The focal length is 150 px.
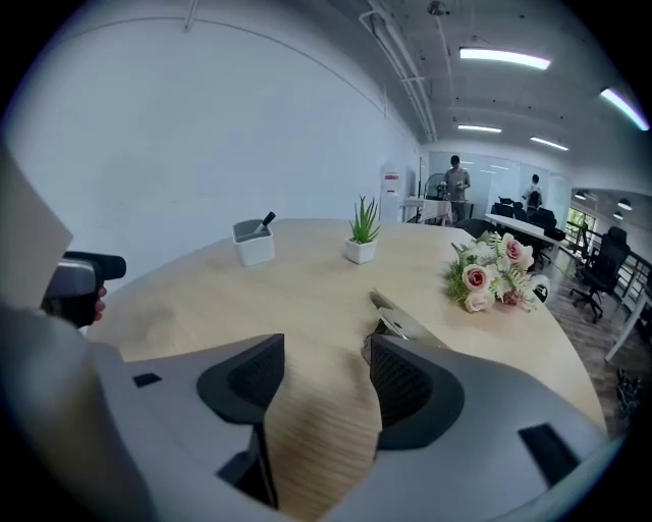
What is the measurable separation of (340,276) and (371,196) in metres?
2.03

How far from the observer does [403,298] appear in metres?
0.21

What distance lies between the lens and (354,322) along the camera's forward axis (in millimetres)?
181

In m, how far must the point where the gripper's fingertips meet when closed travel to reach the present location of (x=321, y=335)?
0.07

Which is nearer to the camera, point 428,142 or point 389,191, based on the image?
point 389,191

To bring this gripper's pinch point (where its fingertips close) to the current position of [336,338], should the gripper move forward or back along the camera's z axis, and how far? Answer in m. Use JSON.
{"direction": "forward", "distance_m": 0.054}

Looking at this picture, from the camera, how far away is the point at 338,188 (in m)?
1.42

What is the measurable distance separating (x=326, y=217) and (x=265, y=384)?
1.40m

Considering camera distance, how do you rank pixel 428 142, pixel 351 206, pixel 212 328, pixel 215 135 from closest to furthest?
pixel 212 328, pixel 215 135, pixel 351 206, pixel 428 142

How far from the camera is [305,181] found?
1.10 metres

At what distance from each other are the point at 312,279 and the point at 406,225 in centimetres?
53.5

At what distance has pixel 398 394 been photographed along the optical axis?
0.06 meters

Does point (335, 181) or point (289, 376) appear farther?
point (335, 181)

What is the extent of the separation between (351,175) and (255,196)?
1.14m

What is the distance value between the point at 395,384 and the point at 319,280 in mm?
216

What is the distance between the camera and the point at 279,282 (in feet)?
0.90

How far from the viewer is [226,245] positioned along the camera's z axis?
526mm

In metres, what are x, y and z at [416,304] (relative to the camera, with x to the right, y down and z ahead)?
(0.131, 0.064, 0.197)

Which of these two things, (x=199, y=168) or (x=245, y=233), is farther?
(x=199, y=168)

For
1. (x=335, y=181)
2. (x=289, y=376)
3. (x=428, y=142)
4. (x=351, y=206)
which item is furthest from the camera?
(x=428, y=142)

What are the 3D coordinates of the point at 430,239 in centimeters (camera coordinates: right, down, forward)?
(34.7, -6.7, 44.4)

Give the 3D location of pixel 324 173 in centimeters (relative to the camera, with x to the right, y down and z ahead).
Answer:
(-0.1, -74.5, 123.3)

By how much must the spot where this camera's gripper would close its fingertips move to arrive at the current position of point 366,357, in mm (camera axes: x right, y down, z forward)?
(49, 45, 29)

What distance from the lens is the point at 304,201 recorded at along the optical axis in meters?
1.14

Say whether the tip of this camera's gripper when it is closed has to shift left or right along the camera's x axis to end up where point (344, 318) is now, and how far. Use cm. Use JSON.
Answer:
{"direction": "right", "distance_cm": 3.3}

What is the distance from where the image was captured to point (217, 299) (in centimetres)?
23.3

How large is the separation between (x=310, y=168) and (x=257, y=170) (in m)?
0.46
